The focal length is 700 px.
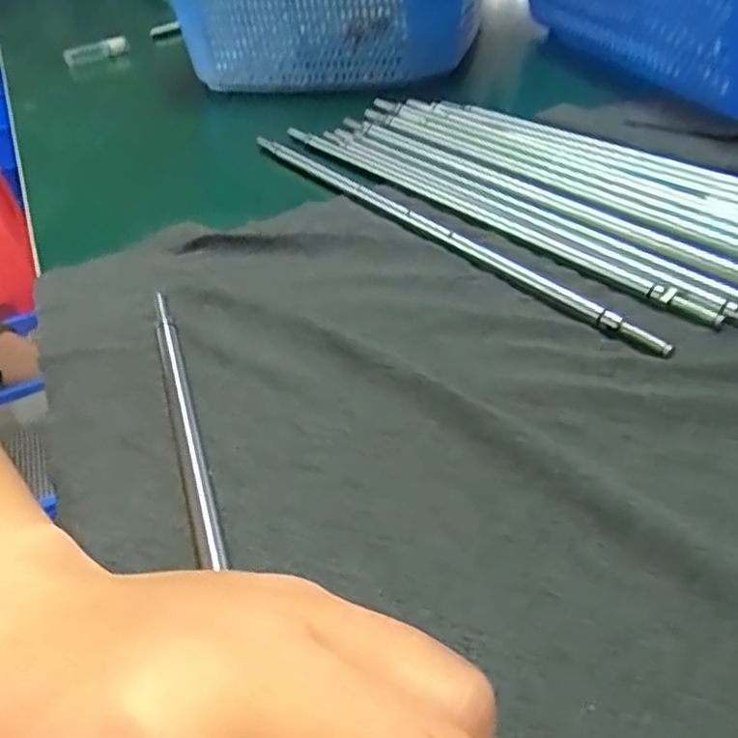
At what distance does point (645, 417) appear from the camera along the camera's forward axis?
209 mm

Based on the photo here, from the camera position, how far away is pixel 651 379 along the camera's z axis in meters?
0.22

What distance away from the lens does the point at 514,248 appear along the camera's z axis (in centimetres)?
29.1

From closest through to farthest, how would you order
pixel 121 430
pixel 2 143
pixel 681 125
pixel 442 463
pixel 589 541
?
pixel 589 541, pixel 442 463, pixel 121 430, pixel 681 125, pixel 2 143

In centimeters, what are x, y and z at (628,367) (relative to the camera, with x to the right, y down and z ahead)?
(8.4, 0.0, 22.7)

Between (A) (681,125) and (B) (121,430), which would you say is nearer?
(B) (121,430)

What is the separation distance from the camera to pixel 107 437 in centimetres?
22.3

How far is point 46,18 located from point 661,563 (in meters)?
1.03

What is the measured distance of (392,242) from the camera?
306mm

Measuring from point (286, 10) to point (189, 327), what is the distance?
273mm

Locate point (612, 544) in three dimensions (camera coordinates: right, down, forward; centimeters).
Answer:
(6.1, 4.4, 17.3)

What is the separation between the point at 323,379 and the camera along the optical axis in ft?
0.77

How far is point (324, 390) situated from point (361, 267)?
0.08 metres

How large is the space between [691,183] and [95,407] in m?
0.27

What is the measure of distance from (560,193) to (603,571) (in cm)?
19.1

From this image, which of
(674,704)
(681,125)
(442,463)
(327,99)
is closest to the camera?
(674,704)

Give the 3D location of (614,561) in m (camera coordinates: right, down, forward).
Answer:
(0.060, 0.047, 0.170)

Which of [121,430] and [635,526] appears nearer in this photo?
[635,526]

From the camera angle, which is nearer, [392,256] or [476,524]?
[476,524]

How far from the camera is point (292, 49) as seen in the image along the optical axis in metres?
0.45

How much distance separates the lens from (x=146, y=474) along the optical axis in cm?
21.2

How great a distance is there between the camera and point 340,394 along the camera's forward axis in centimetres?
22.9

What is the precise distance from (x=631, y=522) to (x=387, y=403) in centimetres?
8.1
